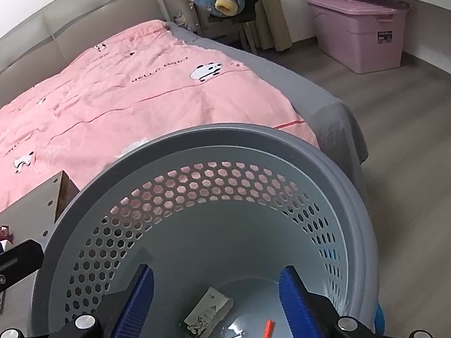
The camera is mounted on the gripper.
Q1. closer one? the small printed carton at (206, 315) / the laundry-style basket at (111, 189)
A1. the laundry-style basket

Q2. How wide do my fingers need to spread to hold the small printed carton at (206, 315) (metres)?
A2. 0.042 metres

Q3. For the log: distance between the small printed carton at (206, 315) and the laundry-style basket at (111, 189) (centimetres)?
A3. 22.4 centimetres

